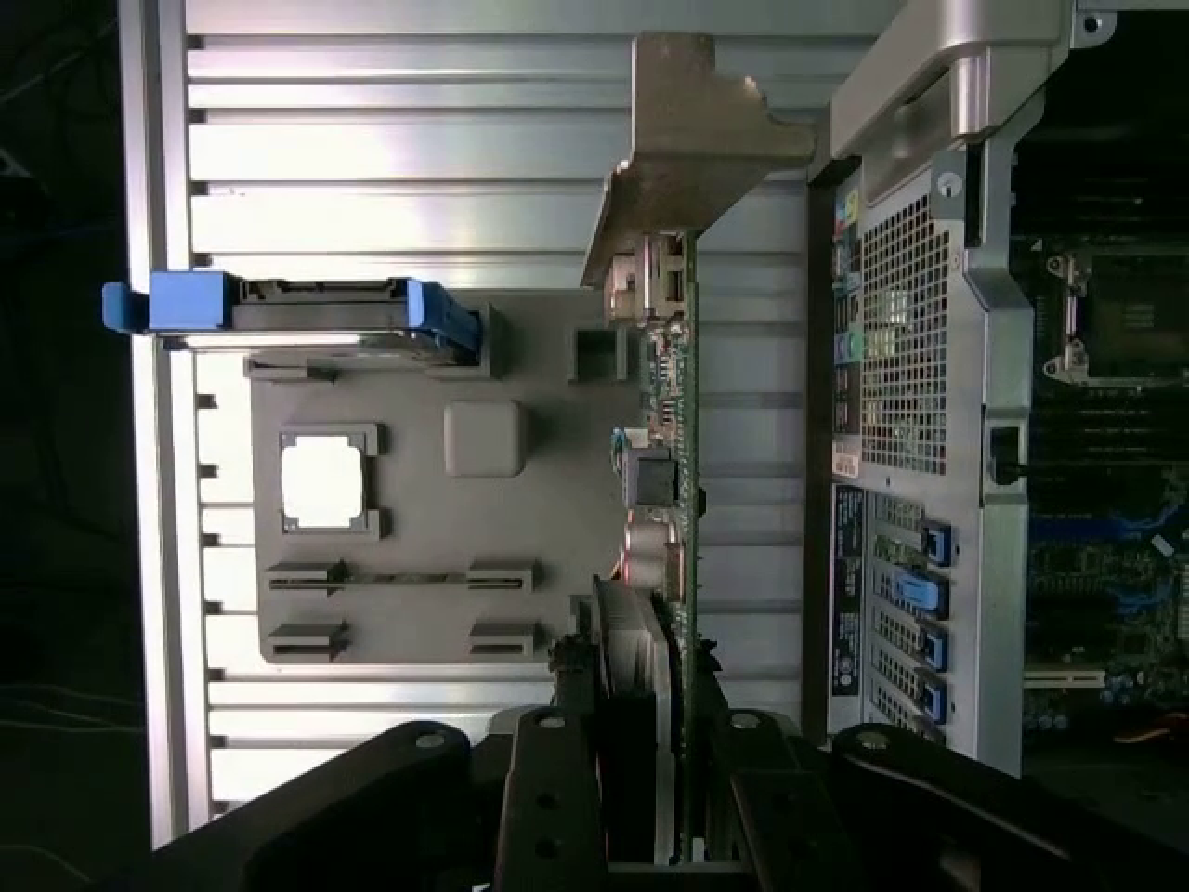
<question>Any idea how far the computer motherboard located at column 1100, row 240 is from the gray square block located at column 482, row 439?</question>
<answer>approx. 35.5 cm</answer>
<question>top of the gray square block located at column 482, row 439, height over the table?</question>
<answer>approx. 14.7 cm</answer>
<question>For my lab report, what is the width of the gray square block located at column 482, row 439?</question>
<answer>approx. 2.9 cm</answer>
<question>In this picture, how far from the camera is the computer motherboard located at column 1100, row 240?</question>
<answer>approx. 39.2 cm</answer>
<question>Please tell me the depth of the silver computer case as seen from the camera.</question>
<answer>approx. 29.6 cm</answer>
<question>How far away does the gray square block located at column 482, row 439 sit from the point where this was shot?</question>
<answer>approx. 27.2 cm</answer>
